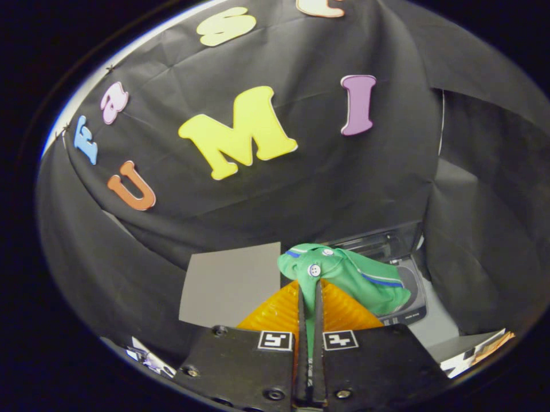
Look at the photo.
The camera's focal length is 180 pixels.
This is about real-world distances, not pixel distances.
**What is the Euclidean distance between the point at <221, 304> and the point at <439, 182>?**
1001 mm

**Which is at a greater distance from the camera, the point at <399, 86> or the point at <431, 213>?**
the point at <431, 213>

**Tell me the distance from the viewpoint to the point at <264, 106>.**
501 mm

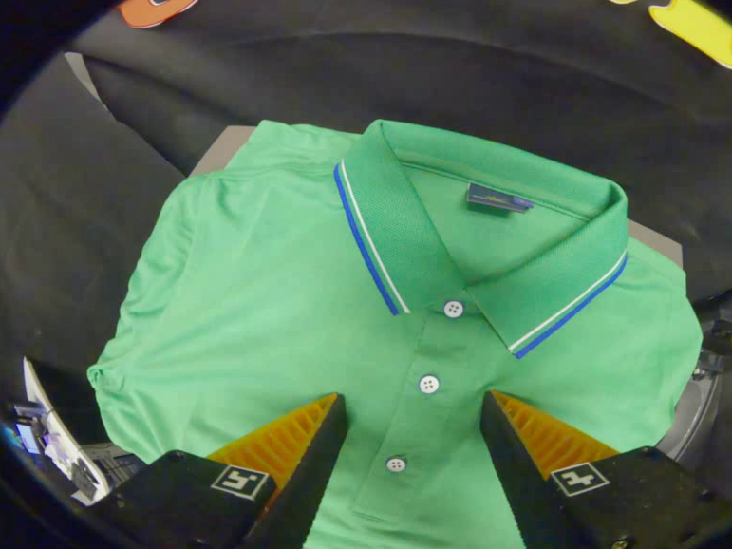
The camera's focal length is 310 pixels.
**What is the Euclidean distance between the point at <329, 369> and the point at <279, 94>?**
597 mm

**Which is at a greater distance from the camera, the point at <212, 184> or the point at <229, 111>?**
the point at <229, 111>

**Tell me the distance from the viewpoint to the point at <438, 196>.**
159 mm

